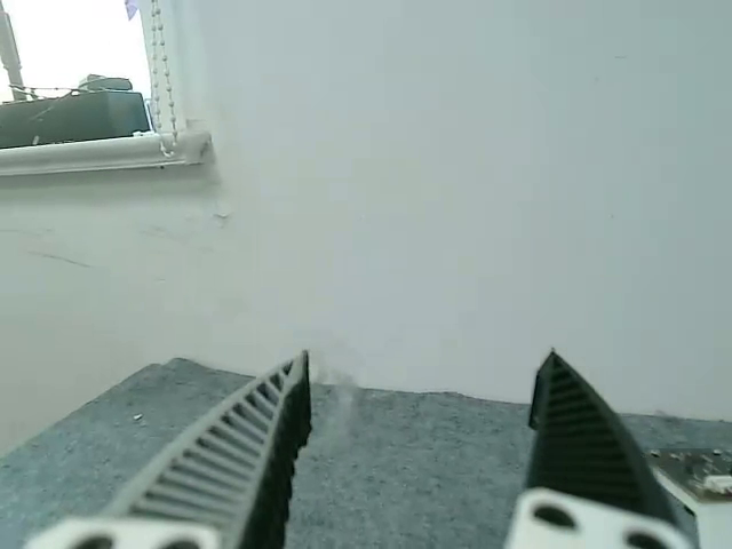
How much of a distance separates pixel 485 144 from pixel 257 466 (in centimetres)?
41.1

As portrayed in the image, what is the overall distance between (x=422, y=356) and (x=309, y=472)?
0.163 meters

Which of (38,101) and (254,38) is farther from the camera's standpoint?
(38,101)

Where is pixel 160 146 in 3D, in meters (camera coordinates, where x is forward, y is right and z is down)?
(0.512, -0.200, -0.126)

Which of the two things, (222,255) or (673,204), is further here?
(222,255)

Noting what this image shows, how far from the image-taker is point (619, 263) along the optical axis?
0.442 metres

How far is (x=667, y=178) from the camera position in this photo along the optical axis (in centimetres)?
41.6

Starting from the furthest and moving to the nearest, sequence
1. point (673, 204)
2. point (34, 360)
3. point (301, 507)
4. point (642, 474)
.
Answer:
point (34, 360) → point (673, 204) → point (301, 507) → point (642, 474)

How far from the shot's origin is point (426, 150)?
468 mm

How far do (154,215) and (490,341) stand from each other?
1.259ft

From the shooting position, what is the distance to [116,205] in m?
0.587

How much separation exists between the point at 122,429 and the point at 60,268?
10.24 inches

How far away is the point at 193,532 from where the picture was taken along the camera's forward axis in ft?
0.234

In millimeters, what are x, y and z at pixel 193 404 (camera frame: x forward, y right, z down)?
(526, -173, 132)

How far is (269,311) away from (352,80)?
252mm

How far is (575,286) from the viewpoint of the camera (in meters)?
0.457

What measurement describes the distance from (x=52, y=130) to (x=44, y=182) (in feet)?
0.211

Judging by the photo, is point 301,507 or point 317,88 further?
point 317,88

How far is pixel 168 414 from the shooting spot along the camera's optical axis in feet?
1.676

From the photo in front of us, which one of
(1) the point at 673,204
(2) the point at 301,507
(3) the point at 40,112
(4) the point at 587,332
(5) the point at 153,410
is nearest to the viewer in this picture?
(2) the point at 301,507

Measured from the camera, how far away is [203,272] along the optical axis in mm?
574

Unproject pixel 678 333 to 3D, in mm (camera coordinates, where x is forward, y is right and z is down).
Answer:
(440, 268, 50)

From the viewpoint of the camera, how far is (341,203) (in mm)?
504
